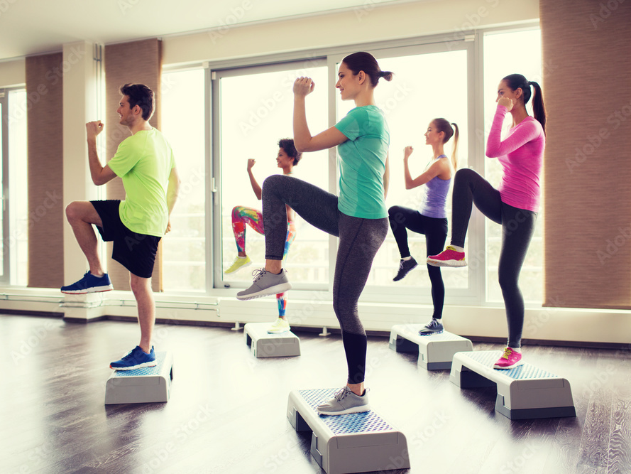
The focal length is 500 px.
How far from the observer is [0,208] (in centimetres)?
606

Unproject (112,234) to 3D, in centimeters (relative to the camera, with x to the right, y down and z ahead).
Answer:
(-99, -1, 246)

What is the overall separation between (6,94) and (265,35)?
3.33 meters

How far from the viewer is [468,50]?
4.11 m

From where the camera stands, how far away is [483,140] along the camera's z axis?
13.3 feet

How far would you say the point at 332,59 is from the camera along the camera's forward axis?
447 centimetres

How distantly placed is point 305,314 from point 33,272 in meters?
3.15

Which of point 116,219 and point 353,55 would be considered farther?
point 116,219

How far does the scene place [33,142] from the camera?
17.8ft

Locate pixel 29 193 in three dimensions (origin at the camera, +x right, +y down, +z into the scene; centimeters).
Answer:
(-309, -47, 546)

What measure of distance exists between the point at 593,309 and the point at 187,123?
4.06 metres

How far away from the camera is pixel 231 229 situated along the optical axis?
499 centimetres

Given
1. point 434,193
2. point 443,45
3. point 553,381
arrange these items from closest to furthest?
point 553,381 → point 434,193 → point 443,45

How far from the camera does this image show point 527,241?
7.87 feet

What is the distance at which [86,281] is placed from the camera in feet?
7.98

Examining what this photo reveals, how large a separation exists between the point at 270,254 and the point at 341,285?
30 centimetres

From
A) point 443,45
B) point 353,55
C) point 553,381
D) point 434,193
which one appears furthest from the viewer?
point 443,45

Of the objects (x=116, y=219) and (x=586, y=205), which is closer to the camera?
(x=116, y=219)

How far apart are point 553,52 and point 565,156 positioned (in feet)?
2.61

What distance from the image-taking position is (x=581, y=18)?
369 centimetres

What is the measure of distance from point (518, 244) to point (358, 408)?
1.13 meters

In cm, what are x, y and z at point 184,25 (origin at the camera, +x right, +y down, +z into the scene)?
(-121, -196, 467)

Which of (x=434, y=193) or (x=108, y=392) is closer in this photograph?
(x=108, y=392)
